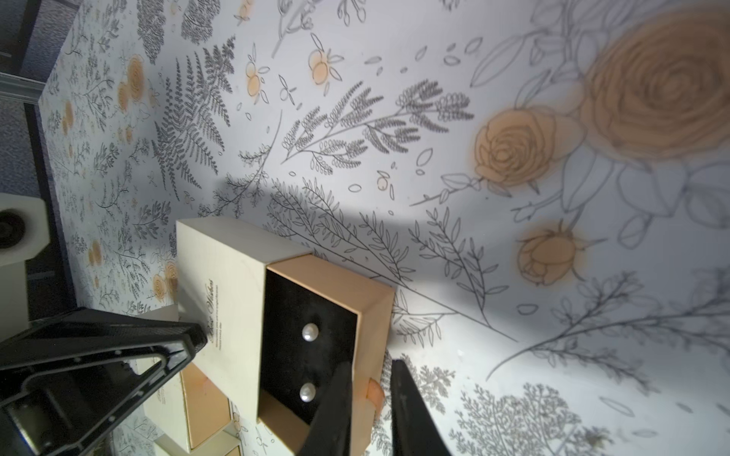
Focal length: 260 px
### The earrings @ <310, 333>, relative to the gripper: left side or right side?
The answer is left.

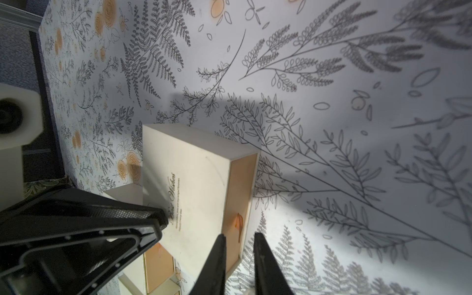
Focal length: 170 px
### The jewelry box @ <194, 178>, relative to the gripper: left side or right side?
The answer is left.

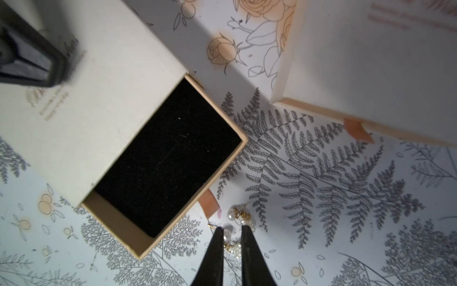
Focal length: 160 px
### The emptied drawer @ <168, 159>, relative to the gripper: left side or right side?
The answer is left.

